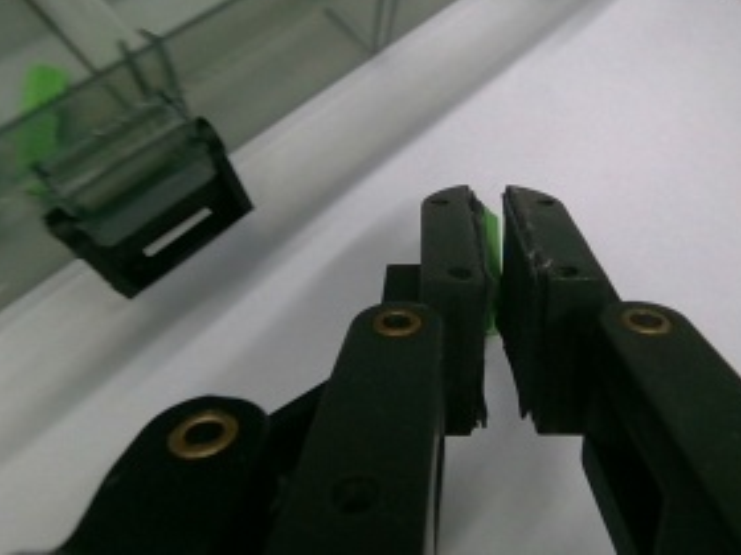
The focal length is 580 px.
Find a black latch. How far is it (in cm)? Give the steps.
Location: (144, 191)
Endpoints: (67, 245), (218, 137)
Span in the image = √((218 - 67)² + (245 - 137)²) = 186 px
Physical span ≈ 2.6 cm
Depth = focal length · physical span / span in the image = 580 · 2.6 / 186 = 8.1 cm
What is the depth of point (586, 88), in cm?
14.3
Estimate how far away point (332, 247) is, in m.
0.116
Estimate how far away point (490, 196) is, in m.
0.127
